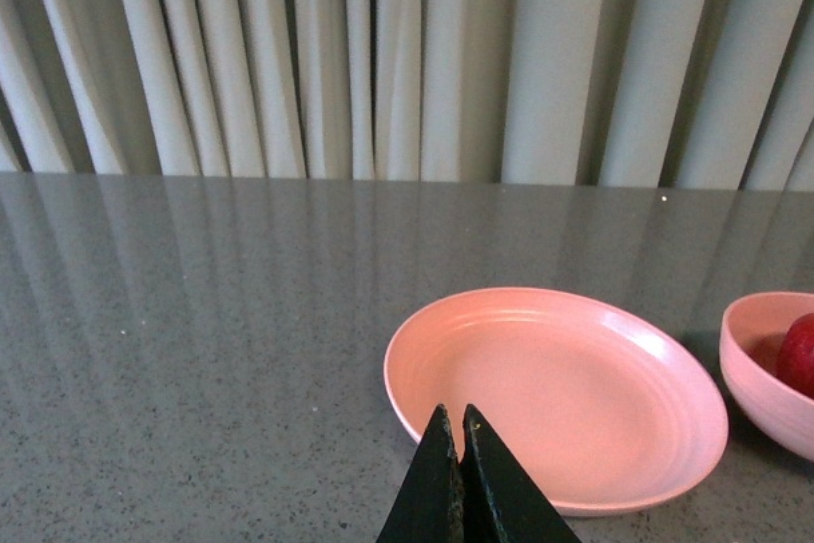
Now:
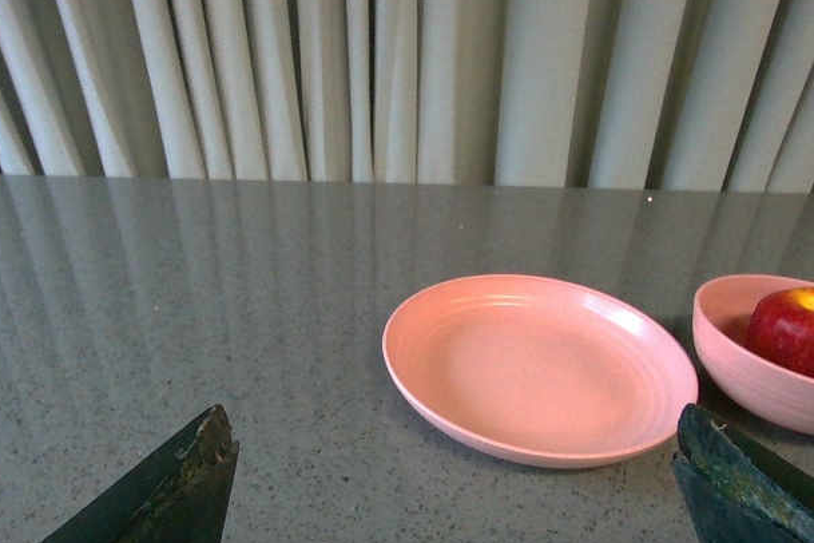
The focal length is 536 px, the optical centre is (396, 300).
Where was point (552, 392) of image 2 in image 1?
[567, 422]
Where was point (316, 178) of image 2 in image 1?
[314, 175]
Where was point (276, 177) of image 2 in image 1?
[273, 174]
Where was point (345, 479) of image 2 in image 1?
[343, 525]
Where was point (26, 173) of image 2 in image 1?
[12, 169]
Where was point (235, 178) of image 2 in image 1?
[231, 175]
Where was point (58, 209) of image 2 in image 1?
[44, 210]
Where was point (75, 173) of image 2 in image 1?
[64, 169]
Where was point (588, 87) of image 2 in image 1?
[601, 81]
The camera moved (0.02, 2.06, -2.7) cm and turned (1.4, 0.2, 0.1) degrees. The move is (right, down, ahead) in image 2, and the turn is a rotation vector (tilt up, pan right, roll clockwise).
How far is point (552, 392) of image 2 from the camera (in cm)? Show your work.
Match in image 1: (567, 422)
Lens distortion: small
Without the rotation = (567, 422) rotated by (-1.4, -0.2, -0.1) degrees = (566, 435)
Parallax in y = 435 − 392 = 43 px
Pixels from centre = 435 − 300 = 135 px
Depth = (focal length × move down − pixels from centre × move ahead) / parallax = (536 × 2.06 − 135 × (-2.7)) / 43 = (1104.16 − (-364.5)) / 43 = 1468.66 / 43 = 34.2 cm
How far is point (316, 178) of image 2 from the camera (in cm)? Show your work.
Match in image 1: (314, 175)
Lens distortion: small
Without the rotation = (314, 175) rotated by (-1.4, -0.2, -0.1) degrees = (312, 189)
Parallax in y = 189 − 178 = 11 px
Pixels from centre = 189 − 300 = -111 px
Depth = (focal length × move down − pixels from centre × move ahead) / parallax = (536 × 2.06 − (-111) × (-2.7)) / 11 = (1104.16 − 299.7) / 11 = 804.46 / 11 = 73.1 cm
